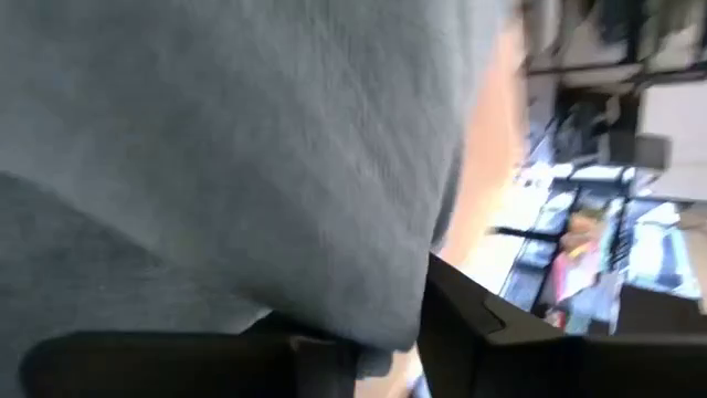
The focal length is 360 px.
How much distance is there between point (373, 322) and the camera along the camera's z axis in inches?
3.07

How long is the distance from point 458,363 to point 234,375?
0.170 ft

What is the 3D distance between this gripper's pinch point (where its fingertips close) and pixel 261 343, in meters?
0.077

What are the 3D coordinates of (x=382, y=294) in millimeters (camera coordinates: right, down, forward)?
(7, 21, 79)

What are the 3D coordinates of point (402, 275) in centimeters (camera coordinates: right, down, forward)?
(1.2, 1.7, 8.1)

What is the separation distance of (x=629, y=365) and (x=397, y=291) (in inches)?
1.95

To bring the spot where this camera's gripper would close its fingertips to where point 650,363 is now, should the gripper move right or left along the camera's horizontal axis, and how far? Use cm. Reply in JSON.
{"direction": "right", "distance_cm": 1.8}

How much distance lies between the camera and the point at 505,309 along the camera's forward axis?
64mm

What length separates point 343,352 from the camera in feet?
0.238

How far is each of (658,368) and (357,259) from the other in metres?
0.052

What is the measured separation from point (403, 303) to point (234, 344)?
52 mm

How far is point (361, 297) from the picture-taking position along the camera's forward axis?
78 millimetres

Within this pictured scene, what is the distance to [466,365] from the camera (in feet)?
0.226

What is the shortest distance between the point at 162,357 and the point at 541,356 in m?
0.044

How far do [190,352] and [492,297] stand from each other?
0.053m

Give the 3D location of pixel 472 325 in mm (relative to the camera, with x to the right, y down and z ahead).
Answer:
(22, 23, 65)

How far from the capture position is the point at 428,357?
3.48 inches

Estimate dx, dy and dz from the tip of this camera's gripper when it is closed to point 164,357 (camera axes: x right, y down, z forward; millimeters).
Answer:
(-29, -3, -74)

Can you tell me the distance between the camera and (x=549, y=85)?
2.190 meters

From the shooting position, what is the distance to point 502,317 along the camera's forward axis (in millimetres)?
61

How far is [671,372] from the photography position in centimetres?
3.4
